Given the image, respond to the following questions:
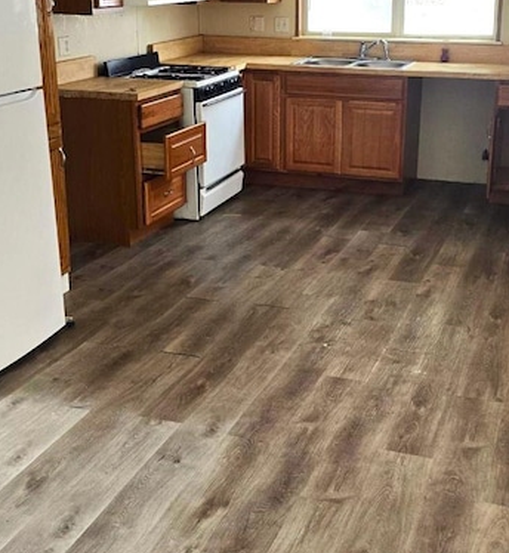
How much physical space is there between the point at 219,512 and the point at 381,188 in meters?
3.76

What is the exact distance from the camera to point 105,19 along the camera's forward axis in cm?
532

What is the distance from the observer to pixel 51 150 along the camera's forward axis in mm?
3877

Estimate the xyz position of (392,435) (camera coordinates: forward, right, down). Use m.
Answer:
(2.88, 0.46, 0.53)

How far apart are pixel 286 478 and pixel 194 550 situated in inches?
16.8

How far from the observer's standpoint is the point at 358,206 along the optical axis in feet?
18.5

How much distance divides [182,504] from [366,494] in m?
0.54

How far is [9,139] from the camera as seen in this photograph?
10.7 ft

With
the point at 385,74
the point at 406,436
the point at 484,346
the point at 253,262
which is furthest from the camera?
the point at 385,74

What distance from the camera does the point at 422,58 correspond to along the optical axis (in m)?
5.98

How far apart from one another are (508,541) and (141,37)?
437cm

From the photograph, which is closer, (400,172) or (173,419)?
(173,419)

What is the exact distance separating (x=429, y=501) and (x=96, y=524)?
950 millimetres

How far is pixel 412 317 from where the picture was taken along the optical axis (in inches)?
151

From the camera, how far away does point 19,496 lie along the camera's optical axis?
2585mm

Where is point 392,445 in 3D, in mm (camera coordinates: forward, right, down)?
(2812, 453, 553)

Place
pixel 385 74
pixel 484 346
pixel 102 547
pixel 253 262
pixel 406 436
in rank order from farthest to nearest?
pixel 385 74 → pixel 253 262 → pixel 484 346 → pixel 406 436 → pixel 102 547

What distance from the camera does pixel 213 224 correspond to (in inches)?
209

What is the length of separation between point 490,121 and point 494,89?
9.1 inches

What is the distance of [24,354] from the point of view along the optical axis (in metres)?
3.49

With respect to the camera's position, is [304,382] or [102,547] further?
[304,382]

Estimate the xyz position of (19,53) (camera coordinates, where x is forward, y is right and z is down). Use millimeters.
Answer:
(3270, -876, -835)

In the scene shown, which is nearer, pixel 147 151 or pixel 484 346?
pixel 484 346
